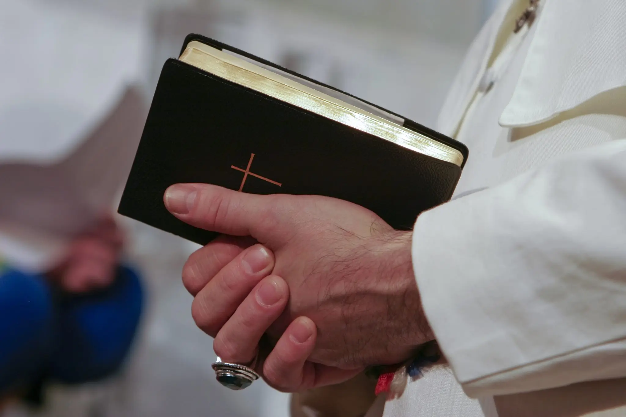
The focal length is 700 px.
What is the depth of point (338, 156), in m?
0.314
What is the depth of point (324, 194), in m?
0.328
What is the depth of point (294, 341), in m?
0.309
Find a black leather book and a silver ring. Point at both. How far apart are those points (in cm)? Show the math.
Black leather book: at (281, 142), depth ≈ 31.5 cm
Silver ring: at (235, 374), depth ≈ 33.4 cm
Offset across the image ≈ 11.1 cm
Depth offset = 33.4 - 31.5 = 1.9 cm
Total distance = √(offset across the image² + depth offset²) = √(11.1² + 1.9²) = 11.3 cm
